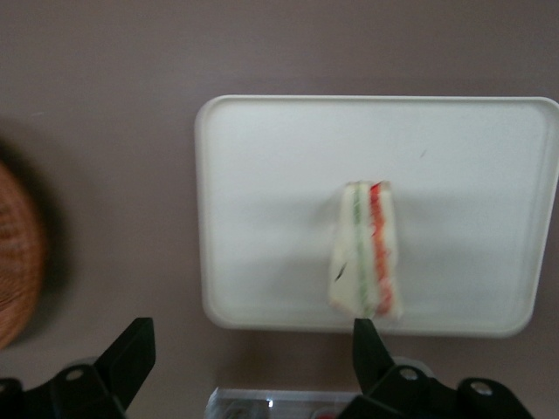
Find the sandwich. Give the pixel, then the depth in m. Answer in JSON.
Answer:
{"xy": [367, 250], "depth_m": 0.379}

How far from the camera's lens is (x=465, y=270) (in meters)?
0.379

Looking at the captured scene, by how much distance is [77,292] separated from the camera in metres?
0.414

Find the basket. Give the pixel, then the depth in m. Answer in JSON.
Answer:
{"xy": [17, 253], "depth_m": 0.360}

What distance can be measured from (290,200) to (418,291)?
0.182m

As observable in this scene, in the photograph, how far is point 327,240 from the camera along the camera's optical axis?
38.1 cm

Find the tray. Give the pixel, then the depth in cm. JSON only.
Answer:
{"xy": [262, 175], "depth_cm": 36.8}

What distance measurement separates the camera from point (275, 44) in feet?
1.118

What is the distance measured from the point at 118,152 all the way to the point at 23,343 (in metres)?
0.285

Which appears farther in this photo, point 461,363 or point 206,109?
point 461,363

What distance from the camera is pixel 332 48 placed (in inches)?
13.32

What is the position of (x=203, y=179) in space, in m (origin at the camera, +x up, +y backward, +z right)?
(0.038, -0.373, -0.087)

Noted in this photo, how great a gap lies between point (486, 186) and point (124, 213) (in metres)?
0.401

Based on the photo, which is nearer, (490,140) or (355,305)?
(490,140)

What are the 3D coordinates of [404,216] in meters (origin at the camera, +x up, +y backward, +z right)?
(-0.002, -0.370, 0.134)

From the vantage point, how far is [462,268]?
14.92 inches

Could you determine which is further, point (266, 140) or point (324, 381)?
point (324, 381)

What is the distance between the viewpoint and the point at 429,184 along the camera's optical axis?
0.361 meters

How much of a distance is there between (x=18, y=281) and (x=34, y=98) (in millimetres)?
200

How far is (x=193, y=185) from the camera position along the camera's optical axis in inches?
14.89
